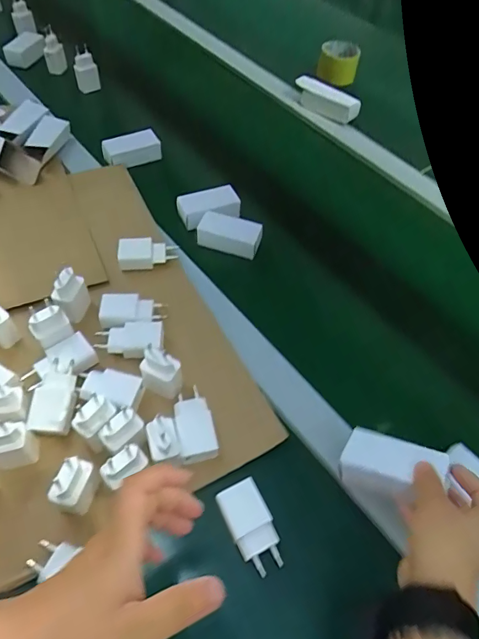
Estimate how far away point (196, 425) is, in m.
0.456
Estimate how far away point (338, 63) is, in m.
0.924
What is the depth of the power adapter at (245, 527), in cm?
41.8
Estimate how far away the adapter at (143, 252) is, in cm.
60.6
